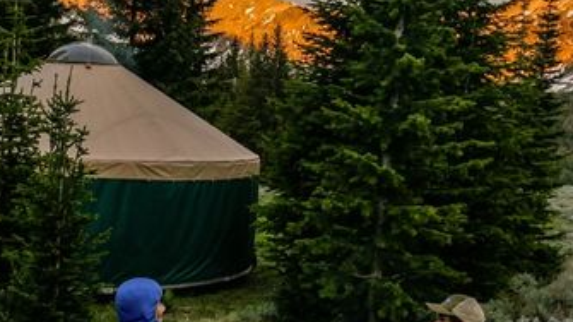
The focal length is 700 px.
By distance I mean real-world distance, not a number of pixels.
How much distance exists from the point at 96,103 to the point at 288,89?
4483 millimetres

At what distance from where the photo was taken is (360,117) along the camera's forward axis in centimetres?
860

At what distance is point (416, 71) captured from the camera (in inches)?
325

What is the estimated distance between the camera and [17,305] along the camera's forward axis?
26.0 feet

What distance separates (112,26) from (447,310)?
985 inches

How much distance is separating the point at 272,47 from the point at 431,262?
43.9 meters

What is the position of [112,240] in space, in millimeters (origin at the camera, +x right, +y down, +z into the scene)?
(-2987, 1364, 11860)

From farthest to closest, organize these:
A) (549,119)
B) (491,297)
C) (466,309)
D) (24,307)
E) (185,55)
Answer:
(185,55)
(549,119)
(491,297)
(24,307)
(466,309)

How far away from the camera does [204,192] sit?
41.7 ft

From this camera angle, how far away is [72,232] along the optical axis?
809 centimetres

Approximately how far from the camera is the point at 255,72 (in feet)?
128

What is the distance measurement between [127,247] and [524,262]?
6634 mm

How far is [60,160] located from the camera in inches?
321

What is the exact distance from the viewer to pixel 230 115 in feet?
114

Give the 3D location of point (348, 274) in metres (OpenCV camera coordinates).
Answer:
(0.75, 1.40, 8.56)

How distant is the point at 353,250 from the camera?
28.5 ft

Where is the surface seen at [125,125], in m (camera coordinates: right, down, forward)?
(-2.94, -0.63, 12.82)

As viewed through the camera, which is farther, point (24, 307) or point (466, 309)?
point (24, 307)

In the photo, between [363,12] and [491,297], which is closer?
[363,12]

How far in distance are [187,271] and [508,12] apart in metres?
8.35

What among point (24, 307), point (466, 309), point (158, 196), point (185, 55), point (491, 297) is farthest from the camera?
point (185, 55)

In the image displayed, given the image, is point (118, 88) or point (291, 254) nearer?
point (291, 254)

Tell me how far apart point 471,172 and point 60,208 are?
558 cm
